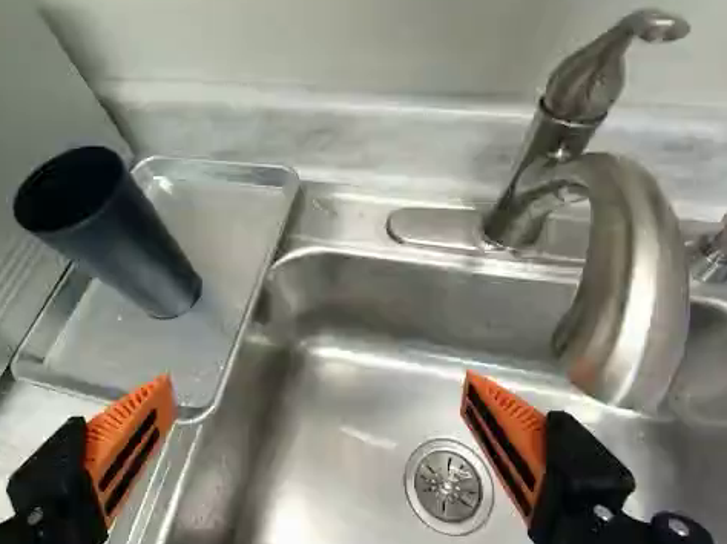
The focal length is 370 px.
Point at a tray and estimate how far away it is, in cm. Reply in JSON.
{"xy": [224, 222], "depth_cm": 46.3}
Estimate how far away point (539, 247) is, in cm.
38.7
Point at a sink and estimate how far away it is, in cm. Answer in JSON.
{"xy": [316, 481], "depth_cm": 50.5}
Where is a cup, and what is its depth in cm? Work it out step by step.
Pixel: (135, 255)
Edges: (89, 271), (143, 193)
Apparent span = sqrt((143 - 89)^2 + (271 - 193)^2) = 95 px
Physical span ≈ 7.8 cm
Distance from the camera = focal length * physical span / apparent span = 370 * 7.8 / 95 = 30.4 cm
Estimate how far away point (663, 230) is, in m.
0.16
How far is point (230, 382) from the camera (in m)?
0.38
